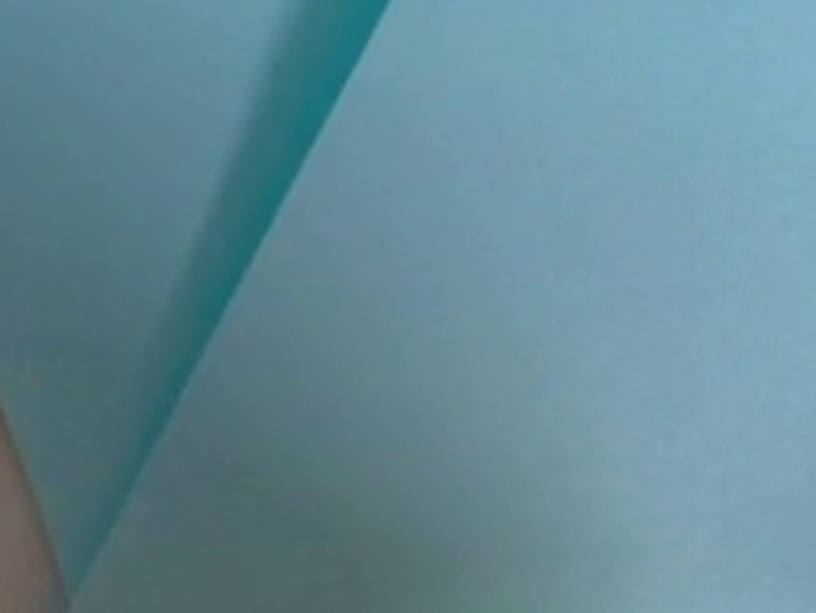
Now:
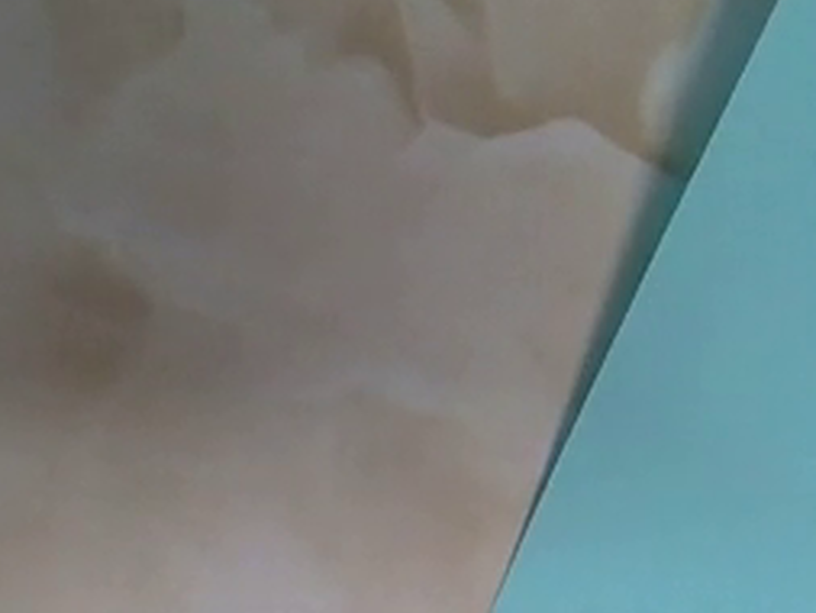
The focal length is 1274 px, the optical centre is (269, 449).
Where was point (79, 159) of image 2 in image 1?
out of view
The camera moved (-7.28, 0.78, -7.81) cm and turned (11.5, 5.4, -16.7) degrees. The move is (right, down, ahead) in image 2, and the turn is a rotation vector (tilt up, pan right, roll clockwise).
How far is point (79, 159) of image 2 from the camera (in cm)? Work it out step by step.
In image 1: out of view, so can't triangulate
Depth by eye ≈ 11.6 cm
